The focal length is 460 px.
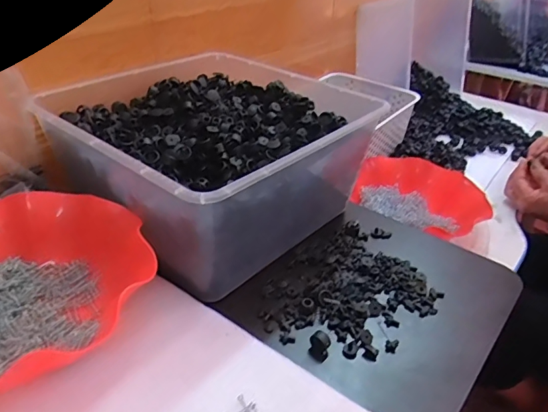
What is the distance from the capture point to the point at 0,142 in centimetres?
46.5

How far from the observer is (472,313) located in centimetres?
45.4

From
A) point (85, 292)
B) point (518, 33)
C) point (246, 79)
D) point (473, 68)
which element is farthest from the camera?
point (473, 68)

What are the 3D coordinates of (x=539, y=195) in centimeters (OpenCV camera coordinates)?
(43.7, -1.7, 76.3)

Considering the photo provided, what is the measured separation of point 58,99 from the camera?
526 millimetres

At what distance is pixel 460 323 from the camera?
44.1cm

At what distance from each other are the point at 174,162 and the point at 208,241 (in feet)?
0.423

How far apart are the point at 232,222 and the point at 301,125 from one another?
21.4 cm

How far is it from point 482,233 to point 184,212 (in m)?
0.492

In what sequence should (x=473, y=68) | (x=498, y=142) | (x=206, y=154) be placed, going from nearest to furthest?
(x=206, y=154) → (x=498, y=142) → (x=473, y=68)

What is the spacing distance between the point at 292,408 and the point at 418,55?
992 millimetres

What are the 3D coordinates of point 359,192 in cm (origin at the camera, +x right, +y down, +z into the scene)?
(14.1, -2.1, 76.1)

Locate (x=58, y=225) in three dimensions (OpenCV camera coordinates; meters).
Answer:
(-0.216, 0.020, 0.464)

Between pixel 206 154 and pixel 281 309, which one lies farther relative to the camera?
pixel 206 154

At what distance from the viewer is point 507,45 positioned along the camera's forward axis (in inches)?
49.09

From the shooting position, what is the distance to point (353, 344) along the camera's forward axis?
1.359 ft

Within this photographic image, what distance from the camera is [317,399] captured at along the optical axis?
357 millimetres

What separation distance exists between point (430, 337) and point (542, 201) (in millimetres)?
467

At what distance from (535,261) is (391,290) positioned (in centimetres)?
50.3

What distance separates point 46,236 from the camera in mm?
461

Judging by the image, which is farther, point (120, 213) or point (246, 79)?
point (246, 79)

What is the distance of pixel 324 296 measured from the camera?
1.475 feet
